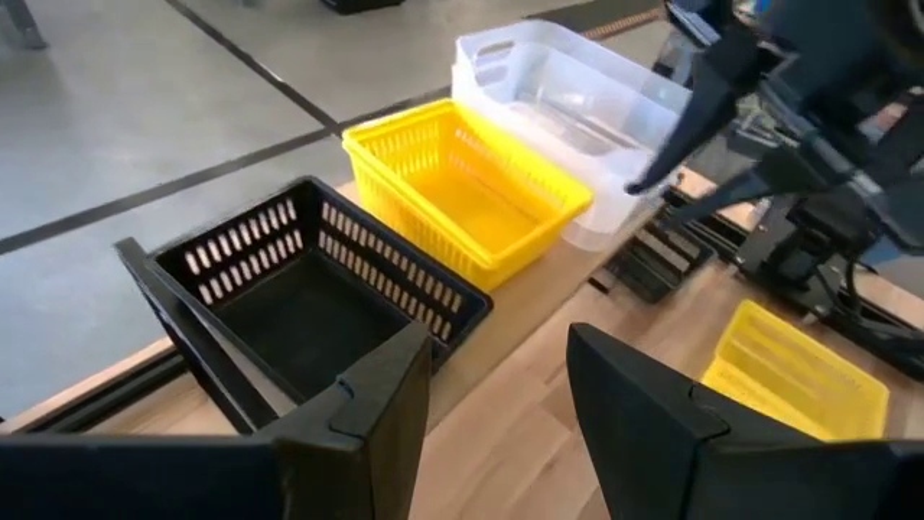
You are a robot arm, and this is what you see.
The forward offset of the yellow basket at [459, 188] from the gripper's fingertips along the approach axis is 325 millimeters.
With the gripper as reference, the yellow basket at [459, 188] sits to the left.
